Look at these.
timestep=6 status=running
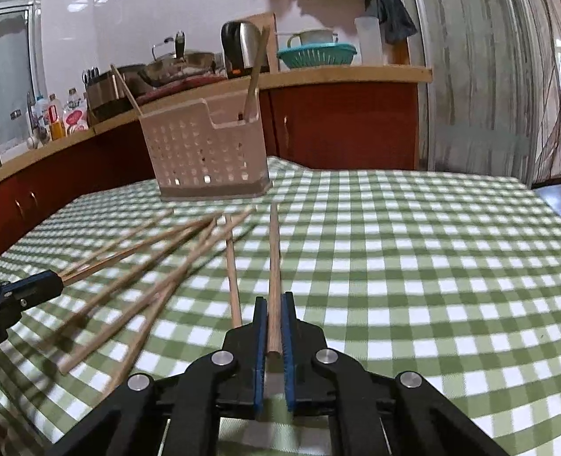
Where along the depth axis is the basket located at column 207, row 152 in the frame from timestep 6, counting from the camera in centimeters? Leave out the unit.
35
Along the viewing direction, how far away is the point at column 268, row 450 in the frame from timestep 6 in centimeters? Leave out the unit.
10
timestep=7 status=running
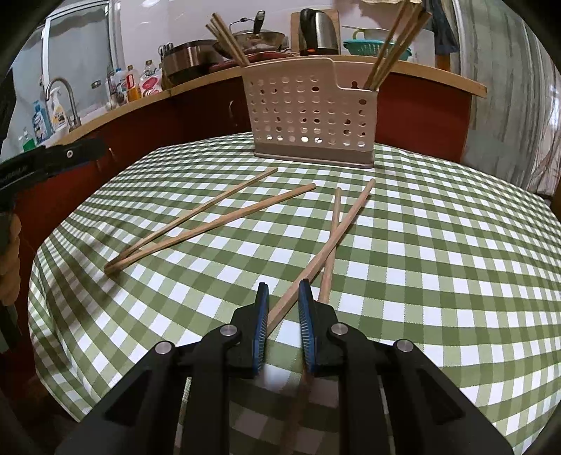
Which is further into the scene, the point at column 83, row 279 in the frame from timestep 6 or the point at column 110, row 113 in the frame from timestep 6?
point at column 110, row 113 in the frame from timestep 6
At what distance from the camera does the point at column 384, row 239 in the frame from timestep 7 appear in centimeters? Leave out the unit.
16
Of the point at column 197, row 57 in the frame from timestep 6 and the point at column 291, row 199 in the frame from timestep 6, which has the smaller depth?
point at column 291, row 199 in the frame from timestep 6
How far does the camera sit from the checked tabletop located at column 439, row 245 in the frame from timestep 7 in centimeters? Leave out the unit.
15
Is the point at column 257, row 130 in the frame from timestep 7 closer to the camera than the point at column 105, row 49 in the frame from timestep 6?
Yep.
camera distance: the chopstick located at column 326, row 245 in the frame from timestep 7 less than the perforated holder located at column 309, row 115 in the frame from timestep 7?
Yep.
